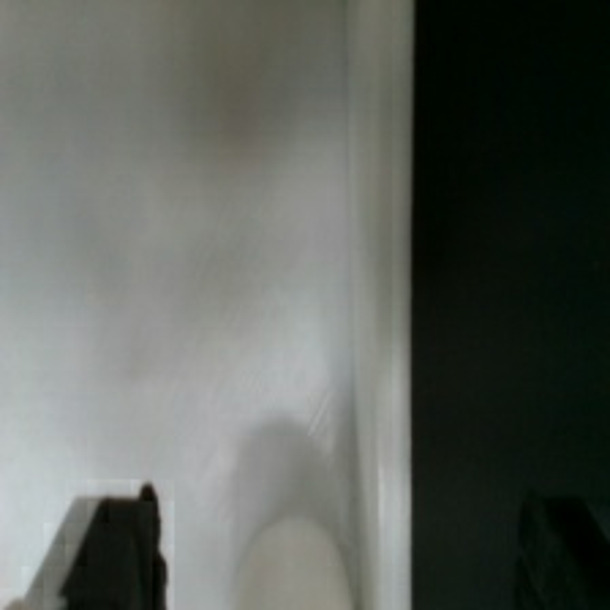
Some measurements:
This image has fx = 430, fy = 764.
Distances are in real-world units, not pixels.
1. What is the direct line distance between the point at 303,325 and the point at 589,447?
Estimated: 8.7 centimeters.
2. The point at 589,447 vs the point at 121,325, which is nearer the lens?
That's the point at 121,325.
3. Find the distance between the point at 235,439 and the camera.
Somewhere near 10.5 centimeters.
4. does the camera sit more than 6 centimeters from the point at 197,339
Yes.
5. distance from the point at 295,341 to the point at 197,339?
roughly 2.3 centimeters
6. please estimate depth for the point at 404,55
Around 9.7 centimeters.
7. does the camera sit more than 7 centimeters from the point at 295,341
Yes.
